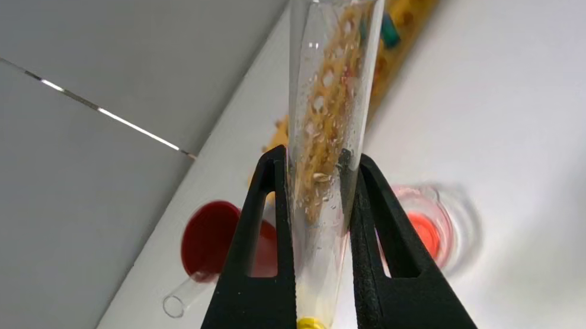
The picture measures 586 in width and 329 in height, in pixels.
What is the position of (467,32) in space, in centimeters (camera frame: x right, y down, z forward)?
(18.3, -13.9, 41.0)

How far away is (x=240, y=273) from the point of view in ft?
0.272

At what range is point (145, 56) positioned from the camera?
451 millimetres

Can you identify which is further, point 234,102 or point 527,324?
point 234,102

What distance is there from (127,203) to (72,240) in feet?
0.260

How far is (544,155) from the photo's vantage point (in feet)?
1.095

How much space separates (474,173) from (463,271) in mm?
90

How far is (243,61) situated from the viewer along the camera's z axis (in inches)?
21.92

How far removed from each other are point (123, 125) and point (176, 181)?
4.88 inches

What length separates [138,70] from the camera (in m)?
0.454

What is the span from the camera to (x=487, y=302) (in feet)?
1.041

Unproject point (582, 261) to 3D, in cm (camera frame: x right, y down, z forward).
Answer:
(22.2, 7.4, 29.5)

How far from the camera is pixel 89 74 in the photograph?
415mm

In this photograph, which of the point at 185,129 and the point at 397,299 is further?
the point at 185,129

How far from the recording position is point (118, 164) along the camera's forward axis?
1.577ft

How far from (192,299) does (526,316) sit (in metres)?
0.361

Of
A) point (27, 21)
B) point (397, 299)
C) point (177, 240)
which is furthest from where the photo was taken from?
point (177, 240)

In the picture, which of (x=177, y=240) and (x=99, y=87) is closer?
(x=99, y=87)

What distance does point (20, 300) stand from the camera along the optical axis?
454 millimetres

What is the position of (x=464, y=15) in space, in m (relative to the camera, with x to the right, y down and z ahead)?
(0.184, -0.161, 0.418)

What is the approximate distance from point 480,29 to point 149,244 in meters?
0.498

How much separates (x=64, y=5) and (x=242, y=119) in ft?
0.795

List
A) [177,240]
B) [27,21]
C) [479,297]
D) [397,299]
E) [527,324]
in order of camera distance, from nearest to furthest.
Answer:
[397,299], [527,324], [479,297], [27,21], [177,240]
